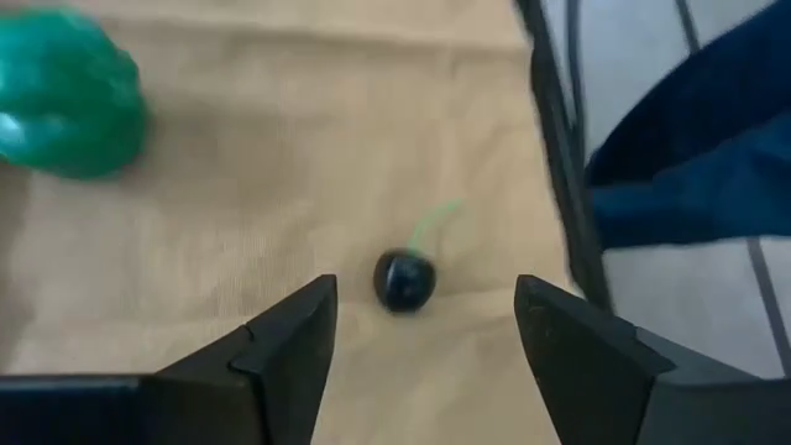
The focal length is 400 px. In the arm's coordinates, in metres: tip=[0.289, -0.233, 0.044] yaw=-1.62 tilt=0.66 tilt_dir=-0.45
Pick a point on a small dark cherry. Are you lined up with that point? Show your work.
Small dark cherry: pixel (404, 281)
Going straight down, the gripper lands at: (392, 304)
Offset right in the picture ≈ 0.004 m
Offset up in the picture ≈ 0.009 m
Picture right, in the arm's axes = (cos(yaw), sin(yaw)) = (cos(-1.62), sin(-1.62)) = (-0.049, -0.999)
Picture up, in the arm's axes = (-sin(yaw), cos(yaw)) = (0.999, -0.049)
Move = offset right * picture right + offset up * picture up = 0.004 * (-0.049, -0.999) + 0.009 * (0.999, -0.049) = (0.009, -0.004) m
Target = tip + move = (0.289, -0.233) + (0.009, -0.004) = (0.298, -0.237) m
Length of the move = sqrt(0.009^2 + (-0.004)^2) = 0.010 m
Lined up (within 0.02 m)? 0.010 < 0.02, so yes
